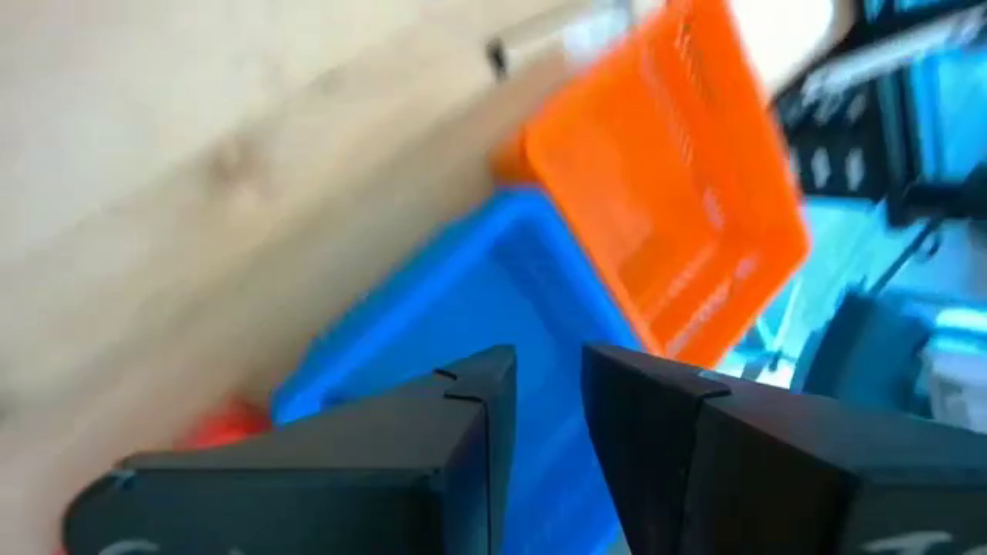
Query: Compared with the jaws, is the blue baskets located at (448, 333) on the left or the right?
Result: left
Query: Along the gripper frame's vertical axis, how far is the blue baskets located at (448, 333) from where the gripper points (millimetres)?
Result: down by 53
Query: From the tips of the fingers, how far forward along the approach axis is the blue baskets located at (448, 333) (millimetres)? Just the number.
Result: 126
